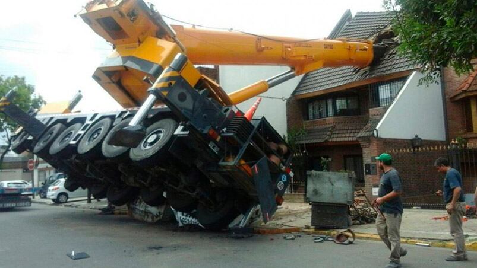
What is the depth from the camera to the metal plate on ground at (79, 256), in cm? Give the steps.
Opposite edges: (66, 255), (89, 255)
Physical size across the view ~ 38.7 cm
Size in pixels = 89 - 66 = 23 px
Focal length ~ 460 px
Depth = focal length * physical size / size in pixels = 460 * 38.7 / 23 = 774.0 cm
